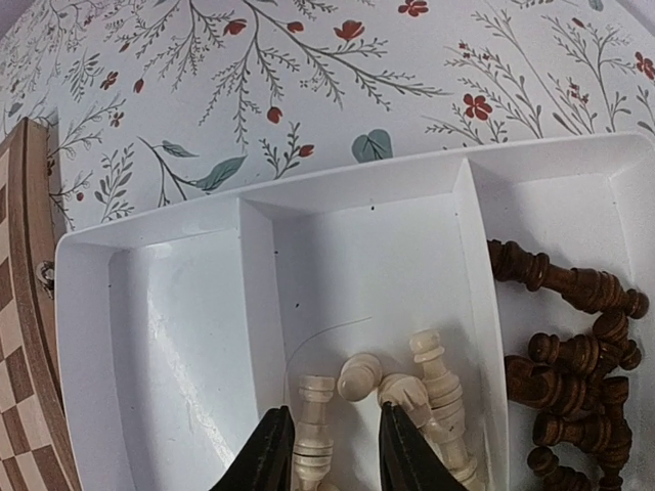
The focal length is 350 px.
is the camera less than 100 mm away from the point at (507, 353)
A: Yes B: No
Answer: B
What's the camera depth reading for the point at (437, 253)?
A: 134 mm B: 221 mm
Answer: A
What is the true 3D distance from the point at (507, 353) to the point at (190, 356)?
A: 81 mm B: 137 mm
Answer: B
How much distance lies between the point at (535, 331) and the point at (436, 274), point to point?
A: 48 mm B: 11 mm C: 23 mm
Answer: A
Camera-to-point at (535, 331) range?
A: 222 mm B: 120 mm
Answer: B
What is the depth value of the point at (436, 274)?
A: 83 mm B: 133 mm
Answer: B
distance from camera to the point at (190, 356)?
A: 241 mm B: 90 mm C: 148 mm
Answer: C
